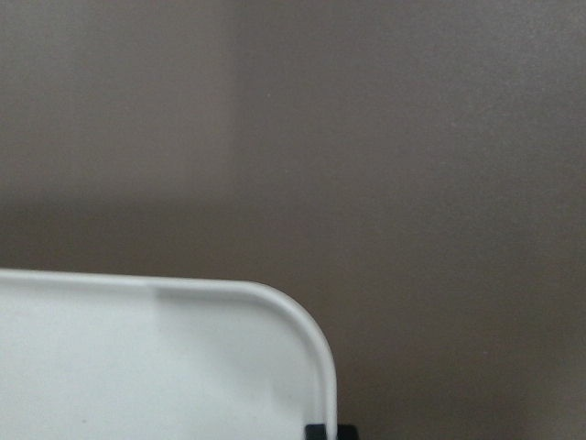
the surface at (162,335) depth estimate = 7 inches
depth of the surface at (247,350) = 7 inches
camera-to-surface at (285,129) distance = 8 inches
measured distance the surface at (247,350) to the surface at (523,35) = 7 inches
relative depth the surface at (358,346) wrt the surface at (124,388) = 1 inch
camera depth of the surface at (523,35) = 7 inches
the surface at (180,111) camera depth = 9 inches
straight-line distance the surface at (124,388) to the surface at (162,335) = 1 inch
